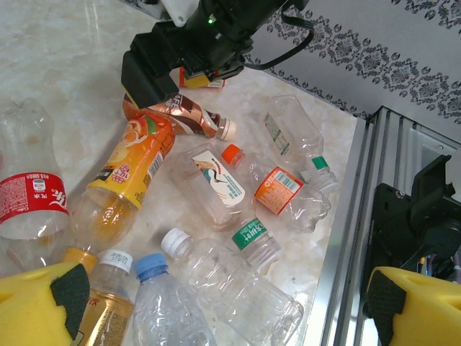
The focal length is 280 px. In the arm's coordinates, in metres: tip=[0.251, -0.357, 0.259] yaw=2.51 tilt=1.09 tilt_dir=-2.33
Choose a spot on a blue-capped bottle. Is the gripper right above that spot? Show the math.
Blue-capped bottle: at (169, 311)
Where the gripper would land: (174, 340)
Error right in the picture ≈ -0.007 m
Error up in the picture ≈ 0.025 m
Picture right, in the arm's axes = (cos(yaw), sin(yaw)) = (cos(2.51), sin(2.51)) = (-0.807, 0.590)
Picture up, in the arm's axes = (-sin(yaw), cos(yaw)) = (-0.590, -0.807)
Move = error right × picture right + error up × picture up = -0.007 × (-0.807, 0.590) + 0.025 × (-0.590, -0.807) = (-0.009, -0.024) m
Target = tip + move = (0.251, -0.357) + (-0.009, -0.024) = (0.242, -0.381) m
Length of the move = √((-0.009)² + (-0.024)²) = 0.026 m
Lined up (within 0.02 m)? 0.026 ≥ 0.02, so no
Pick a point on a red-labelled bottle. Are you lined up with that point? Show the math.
Red-labelled bottle: at (29, 202)
Where the gripper would land: (174, 340)
Error right in the picture ≈ -0.153 m
Error up in the picture ≈ 0.106 m
Picture right, in the arm's axes = (cos(yaw), sin(yaw)) = (cos(2.51), sin(2.51)) = (-0.807, 0.590)
Picture up, in the arm's axes = (-sin(yaw), cos(yaw)) = (-0.590, -0.807)
Move = error right × picture right + error up × picture up = -0.153 × (-0.807, 0.590) + 0.106 × (-0.590, -0.807) = (0.061, -0.176) m
Target = tip + move = (0.251, -0.357) + (0.061, -0.176) = (0.312, -0.533) m
Length of the move = √(0.061² + (-0.176)²) = 0.186 m
Lined up (within 0.02 m)? 0.186 ≥ 0.02, so no
